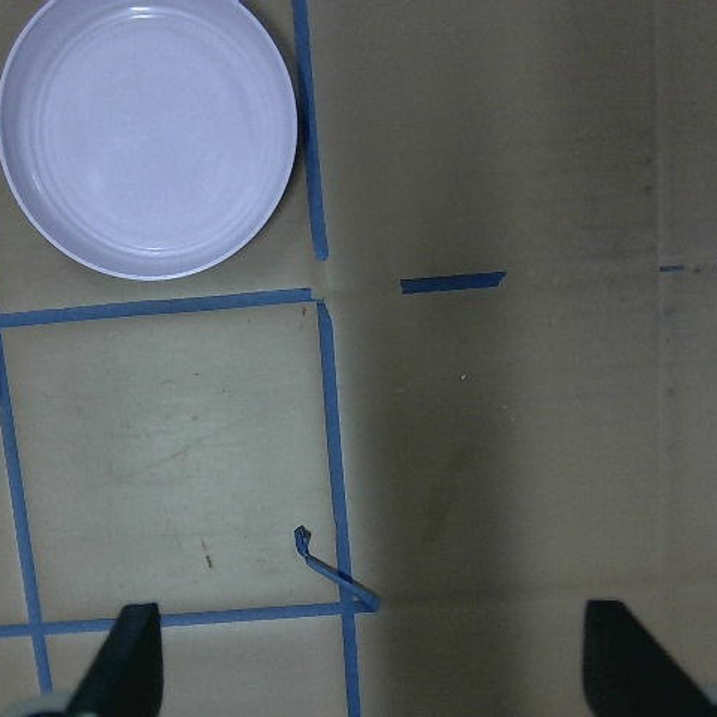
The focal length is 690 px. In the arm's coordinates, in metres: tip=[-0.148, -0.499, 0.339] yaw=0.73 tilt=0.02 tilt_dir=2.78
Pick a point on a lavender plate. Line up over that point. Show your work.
Lavender plate: at (147, 135)
Where the gripper would land: (347, 395)
Offset right in the image ≈ -0.133 m
Offset up in the image ≈ 0.184 m
Image right, in the arm's axes = (cos(yaw), sin(yaw)) = (cos(0.73), sin(0.73)) = (0.745, 0.667)
Image up, in the arm's axes = (-sin(yaw), cos(yaw)) = (-0.667, 0.745)
Move = offset right × image right + offset up × image up = -0.133 × (0.745, 0.667) + 0.184 × (-0.667, 0.745) = (-0.222, 0.048) m
Target = tip + move = (-0.148, -0.499) + (-0.222, 0.048) = (-0.370, -0.451) m
Distance to move = √((-0.222)² + 0.048²) = 0.227 m
Lined up before moving (within 0.02 m)? 0.227 ≥ 0.02, so no
